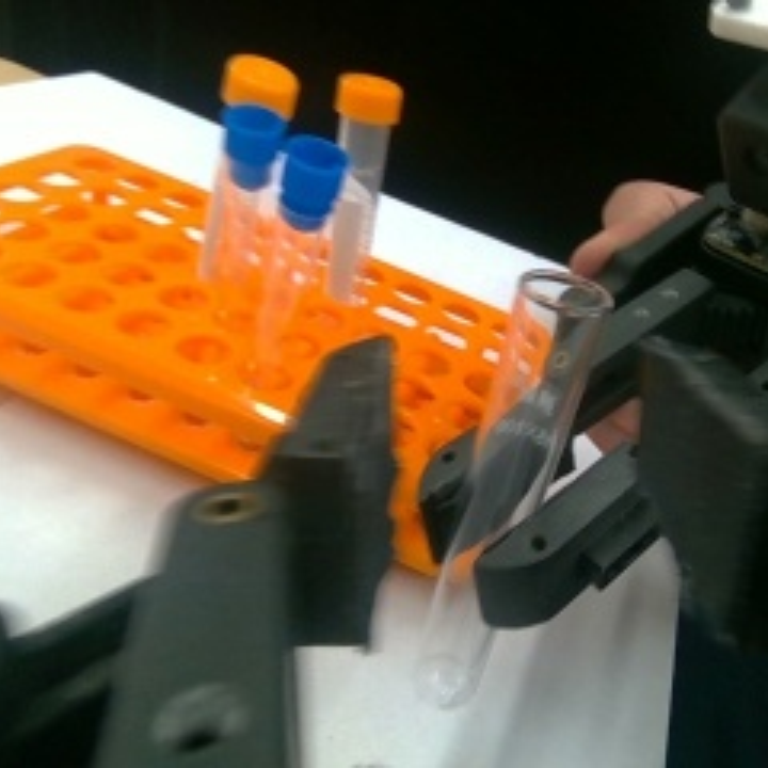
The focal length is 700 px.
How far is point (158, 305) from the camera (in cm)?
24.1
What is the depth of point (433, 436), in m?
0.227
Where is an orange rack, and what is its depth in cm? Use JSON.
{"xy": [30, 257], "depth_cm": 24.3}
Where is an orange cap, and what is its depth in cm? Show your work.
Pixel: (257, 78)
Opposite edges: (226, 76), (294, 92)
Size in pixels = sqrt((294 - 226)**2 + (92 - 76)**2) = 70 px
True size ~ 2.1 cm
Distance = focal length * true size / size in pixels = 700 * 2.1 / 70 = 21.0 cm
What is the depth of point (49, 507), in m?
0.223
